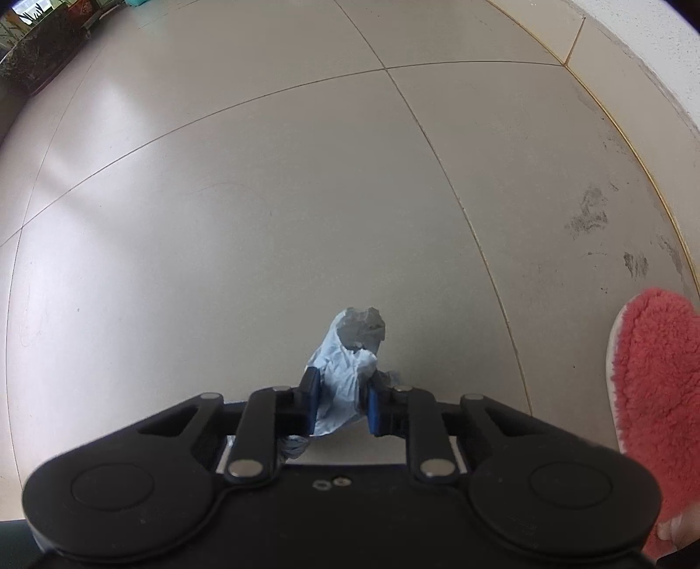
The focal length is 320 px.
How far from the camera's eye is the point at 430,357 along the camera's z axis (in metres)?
0.192

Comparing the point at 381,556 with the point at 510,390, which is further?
the point at 510,390

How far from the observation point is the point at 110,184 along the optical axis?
0.268 meters

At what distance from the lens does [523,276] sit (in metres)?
0.193

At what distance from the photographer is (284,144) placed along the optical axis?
245 mm

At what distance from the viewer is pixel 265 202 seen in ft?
0.763

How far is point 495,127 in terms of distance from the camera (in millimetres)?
224

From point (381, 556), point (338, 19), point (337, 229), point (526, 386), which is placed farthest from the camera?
point (338, 19)

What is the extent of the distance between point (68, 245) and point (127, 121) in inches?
6.78

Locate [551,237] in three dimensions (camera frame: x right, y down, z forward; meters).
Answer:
(0.150, -0.044, 0.194)

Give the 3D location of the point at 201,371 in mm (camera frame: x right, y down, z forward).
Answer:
(-97, 50, 208)

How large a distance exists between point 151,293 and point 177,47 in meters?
0.412

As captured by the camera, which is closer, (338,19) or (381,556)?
(381,556)

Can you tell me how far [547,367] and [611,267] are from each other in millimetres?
98

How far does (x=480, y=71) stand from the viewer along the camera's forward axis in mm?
244

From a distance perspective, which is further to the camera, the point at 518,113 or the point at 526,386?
the point at 518,113

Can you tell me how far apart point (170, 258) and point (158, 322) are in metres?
0.052

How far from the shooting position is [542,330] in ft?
0.603

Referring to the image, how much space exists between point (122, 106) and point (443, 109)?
412 mm

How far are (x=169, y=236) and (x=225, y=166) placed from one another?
0.074 meters

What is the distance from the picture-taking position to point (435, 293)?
0.200 m

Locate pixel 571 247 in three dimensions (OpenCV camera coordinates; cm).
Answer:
(16.5, -3.7, 19.0)

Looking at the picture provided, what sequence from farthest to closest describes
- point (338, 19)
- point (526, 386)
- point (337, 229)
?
point (338, 19) > point (337, 229) > point (526, 386)
